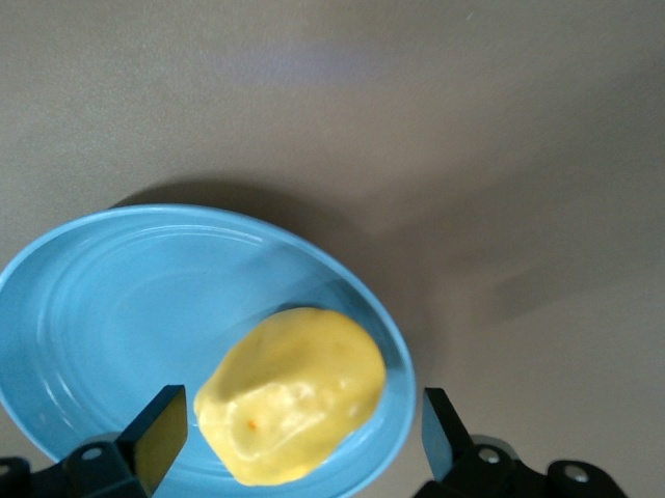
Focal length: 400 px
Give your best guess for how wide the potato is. 84 millimeters.
